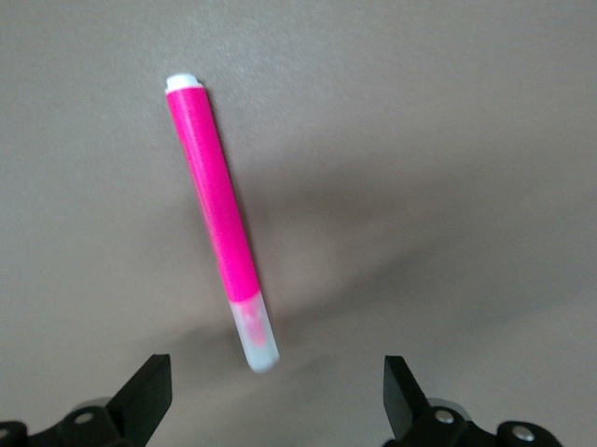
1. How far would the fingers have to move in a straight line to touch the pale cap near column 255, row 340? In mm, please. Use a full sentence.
The pale cap near column 255, row 340 sits 16 millimetres from the gripper's fingertips.
